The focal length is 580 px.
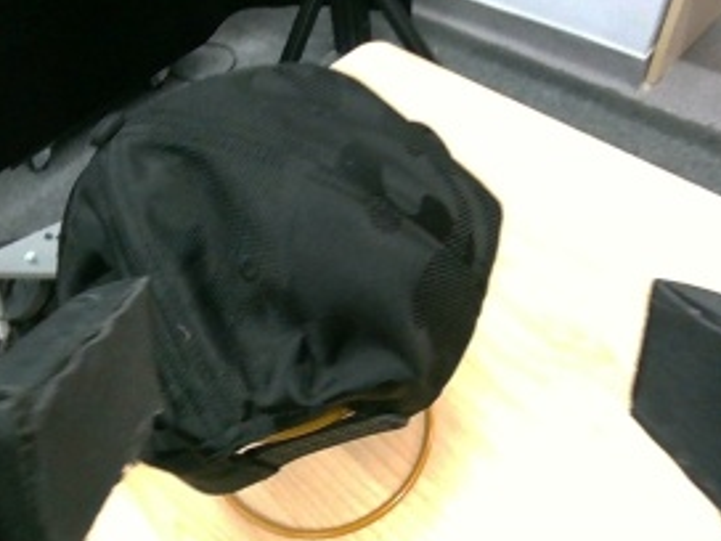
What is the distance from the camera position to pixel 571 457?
1.212ft

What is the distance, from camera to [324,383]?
190mm

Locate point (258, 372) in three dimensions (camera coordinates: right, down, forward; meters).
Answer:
(-0.033, 0.033, 0.183)

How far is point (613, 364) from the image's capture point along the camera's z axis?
40.5cm

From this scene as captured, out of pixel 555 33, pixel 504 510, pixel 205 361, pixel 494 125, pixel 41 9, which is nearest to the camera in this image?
pixel 205 361

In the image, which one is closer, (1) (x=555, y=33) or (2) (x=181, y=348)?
(2) (x=181, y=348)

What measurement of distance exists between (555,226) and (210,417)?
0.379 metres

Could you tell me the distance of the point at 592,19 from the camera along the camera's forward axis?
4.691ft

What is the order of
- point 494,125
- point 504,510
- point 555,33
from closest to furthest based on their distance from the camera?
point 504,510, point 494,125, point 555,33

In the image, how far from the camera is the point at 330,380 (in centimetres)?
19.1

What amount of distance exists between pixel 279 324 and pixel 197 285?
1.19 inches

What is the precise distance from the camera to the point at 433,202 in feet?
0.689

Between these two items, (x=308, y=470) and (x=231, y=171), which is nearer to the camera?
(x=231, y=171)

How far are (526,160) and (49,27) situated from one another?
125.3cm

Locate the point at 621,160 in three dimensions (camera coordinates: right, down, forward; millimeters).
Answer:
(234, -99, 523)

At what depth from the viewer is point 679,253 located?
1.499 feet

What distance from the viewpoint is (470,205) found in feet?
0.755

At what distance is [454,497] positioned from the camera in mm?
361

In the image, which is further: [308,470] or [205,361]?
[308,470]

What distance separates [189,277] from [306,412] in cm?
5.8

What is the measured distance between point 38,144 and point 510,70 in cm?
125.7

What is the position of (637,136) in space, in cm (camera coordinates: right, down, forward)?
(64.8, -31.4, 136.2)

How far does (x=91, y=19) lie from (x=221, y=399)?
1486mm
